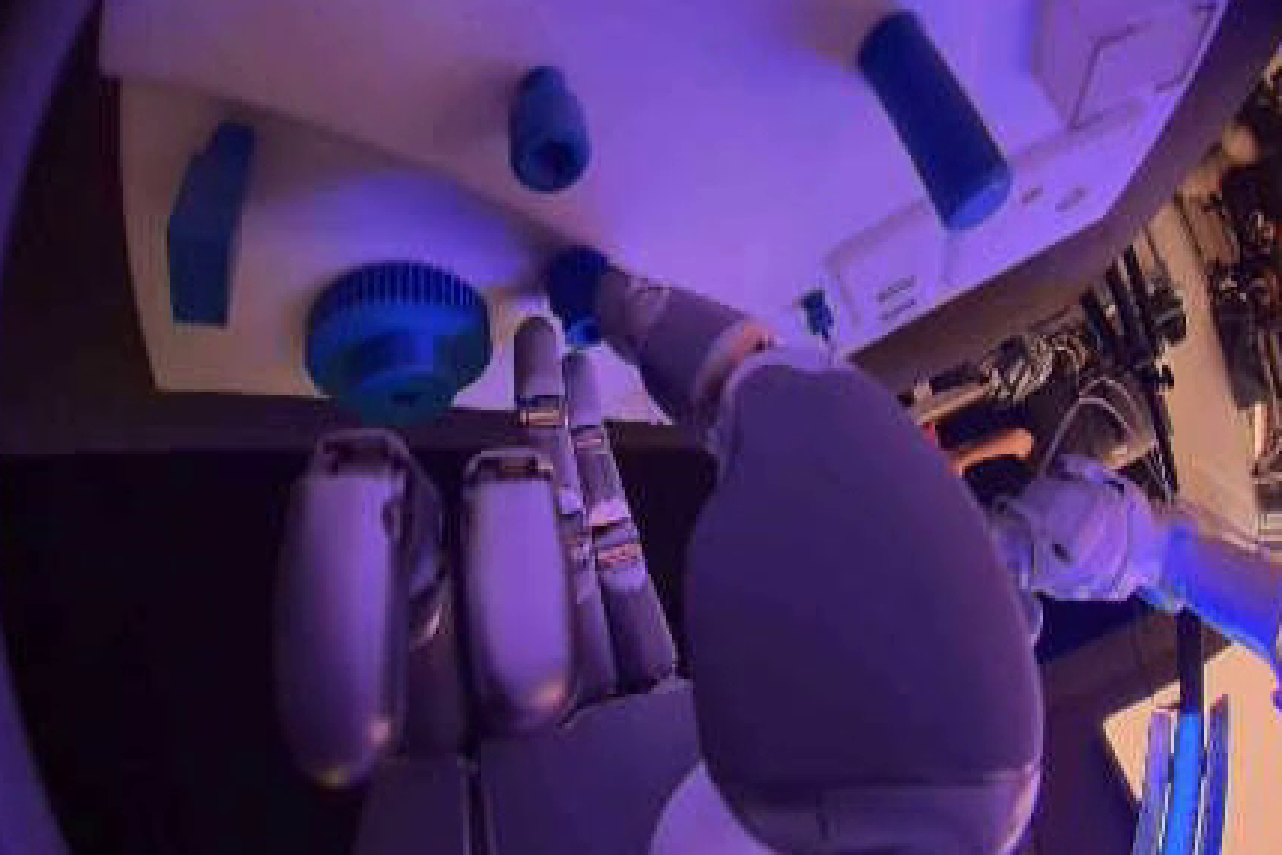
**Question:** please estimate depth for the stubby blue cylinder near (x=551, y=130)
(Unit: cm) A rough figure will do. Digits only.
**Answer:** 5

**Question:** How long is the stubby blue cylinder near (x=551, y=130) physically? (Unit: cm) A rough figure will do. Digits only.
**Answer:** 2

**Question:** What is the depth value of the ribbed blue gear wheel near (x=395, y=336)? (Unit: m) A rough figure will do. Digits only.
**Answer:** 0.09

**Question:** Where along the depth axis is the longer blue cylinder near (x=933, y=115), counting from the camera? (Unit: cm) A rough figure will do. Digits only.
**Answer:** 6

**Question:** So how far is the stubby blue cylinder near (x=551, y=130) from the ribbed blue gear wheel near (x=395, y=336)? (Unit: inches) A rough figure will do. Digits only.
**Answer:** 3

